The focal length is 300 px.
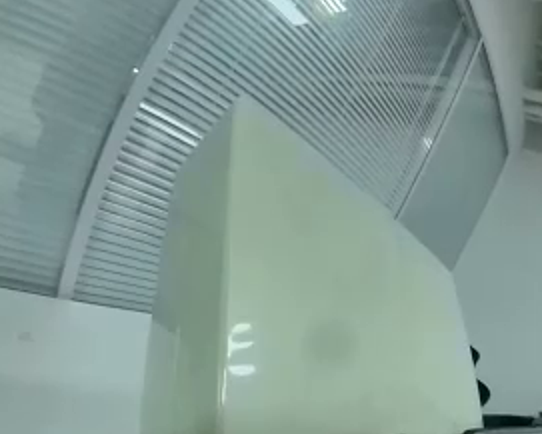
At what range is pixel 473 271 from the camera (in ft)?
5.891

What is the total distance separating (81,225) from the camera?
56.4cm

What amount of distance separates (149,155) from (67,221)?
22.0 centimetres

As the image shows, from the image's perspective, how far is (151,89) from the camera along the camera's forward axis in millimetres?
604

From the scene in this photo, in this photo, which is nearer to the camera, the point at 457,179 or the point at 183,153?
the point at 183,153

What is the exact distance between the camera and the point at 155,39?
574mm

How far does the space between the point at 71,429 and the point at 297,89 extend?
861 millimetres

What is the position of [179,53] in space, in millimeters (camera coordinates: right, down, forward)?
(-186, -350, 614)

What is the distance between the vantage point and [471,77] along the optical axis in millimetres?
1283

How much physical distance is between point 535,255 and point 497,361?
74.1 cm

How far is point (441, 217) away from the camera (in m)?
1.504

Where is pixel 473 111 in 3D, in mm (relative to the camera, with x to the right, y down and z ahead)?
(992, -576, 1387)

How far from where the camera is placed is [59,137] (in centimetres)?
51.9

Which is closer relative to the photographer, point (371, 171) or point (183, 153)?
point (183, 153)

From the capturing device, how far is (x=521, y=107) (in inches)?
68.94

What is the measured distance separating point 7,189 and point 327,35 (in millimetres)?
838

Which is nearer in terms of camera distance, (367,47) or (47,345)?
(47,345)

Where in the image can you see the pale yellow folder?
(293,311)
